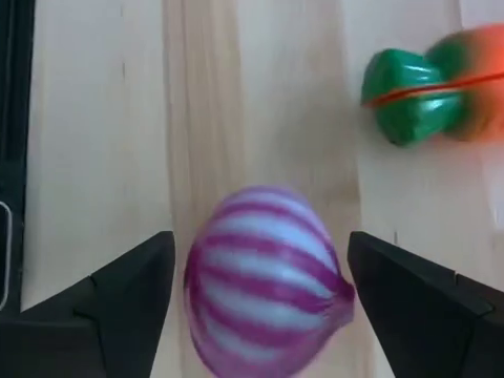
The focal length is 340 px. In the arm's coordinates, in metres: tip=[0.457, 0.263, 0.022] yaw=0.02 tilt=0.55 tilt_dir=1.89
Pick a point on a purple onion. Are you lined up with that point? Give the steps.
Purple onion: at (263, 282)
Spot straight below the gripper: (271, 248)
Offset right in the image ~ -0.001 m
Offset up in the image ~ -0.009 m
Image right, in the arm's axes = (cos(yaw), sin(yaw)) = (cos(0.02), sin(0.02)) = (1.000, 0.020)
Image up, in the arm's axes = (-sin(yaw), cos(yaw)) = (-0.020, 1.000)
Move = offset right * image right + offset up * image up = -0.001 * (1.000, 0.020) + (-0.009) * (-0.020, 1.000) = (-0.001, -0.009) m
New position = tip + move = (0.457, 0.263) + (-0.001, -0.009) = (0.456, 0.254) m
Distance to move = sqrt((-0.001)**2 + (-0.009)**2) = 0.009 m
Lined up (within 0.02 m)? 0.009 < 0.02, so yes
